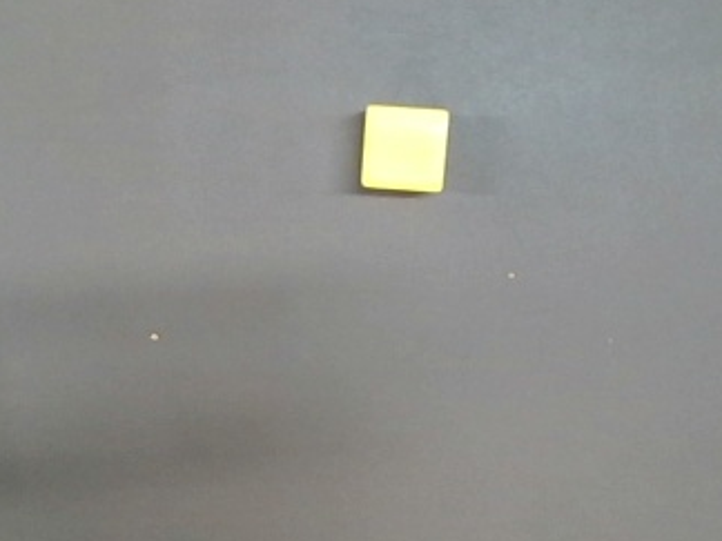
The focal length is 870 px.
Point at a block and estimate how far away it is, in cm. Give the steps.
Location: (404, 148)
Opposite edges: (359, 147), (448, 152)
Size in pixels = √((448 - 359)² + (152 - 147)²) = 89 px
Actual size ≈ 5.4 cm
Depth = focal length · actual size / size in pixels = 870 · 5.4 / 89 = 52.8 cm
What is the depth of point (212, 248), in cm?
58.3
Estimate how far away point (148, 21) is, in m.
0.55
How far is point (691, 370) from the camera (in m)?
0.59
